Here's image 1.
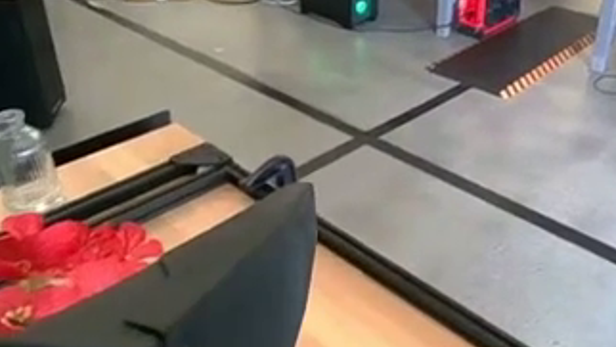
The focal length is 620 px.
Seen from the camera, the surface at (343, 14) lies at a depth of 3.47 metres.
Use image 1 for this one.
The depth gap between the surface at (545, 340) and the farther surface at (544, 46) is 1.60 metres.
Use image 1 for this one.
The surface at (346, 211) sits 2.12 metres from the camera.
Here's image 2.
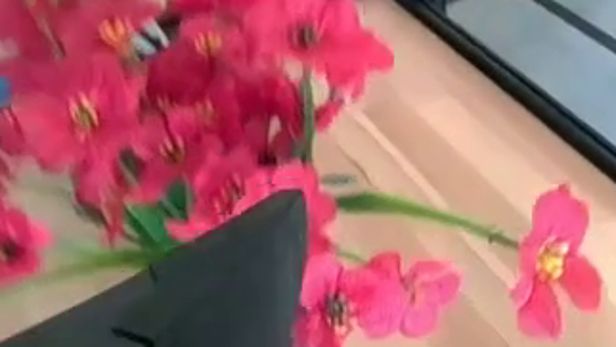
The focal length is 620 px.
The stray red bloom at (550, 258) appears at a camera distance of 0.14 metres.
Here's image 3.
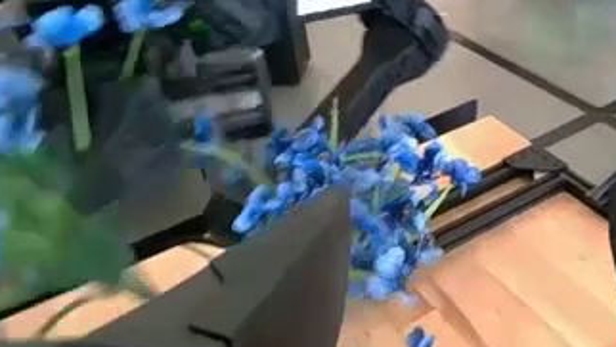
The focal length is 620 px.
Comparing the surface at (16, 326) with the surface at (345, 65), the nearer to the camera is the surface at (16, 326).
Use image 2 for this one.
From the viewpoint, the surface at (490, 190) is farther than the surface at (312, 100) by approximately 0.34 metres.
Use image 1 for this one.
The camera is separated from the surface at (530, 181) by 2.19 metres.
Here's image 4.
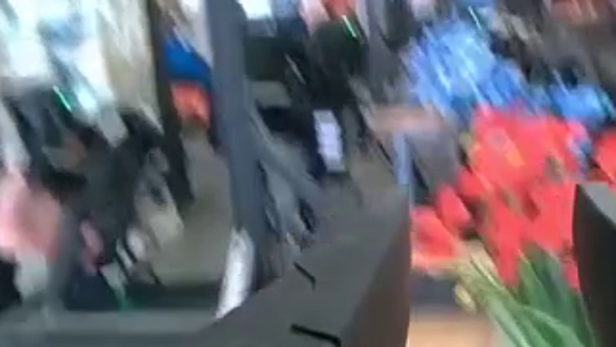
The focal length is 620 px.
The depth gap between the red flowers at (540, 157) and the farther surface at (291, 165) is 0.51 metres.
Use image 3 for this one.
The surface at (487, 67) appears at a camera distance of 2.61 metres.
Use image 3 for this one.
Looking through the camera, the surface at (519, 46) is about 2.71 metres away.
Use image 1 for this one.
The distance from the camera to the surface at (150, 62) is 3.17 metres.
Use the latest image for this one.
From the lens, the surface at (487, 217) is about 0.30 metres away.
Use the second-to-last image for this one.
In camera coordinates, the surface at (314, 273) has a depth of 0.08 metres.
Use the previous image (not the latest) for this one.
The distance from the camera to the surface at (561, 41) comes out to 2.71 metres.
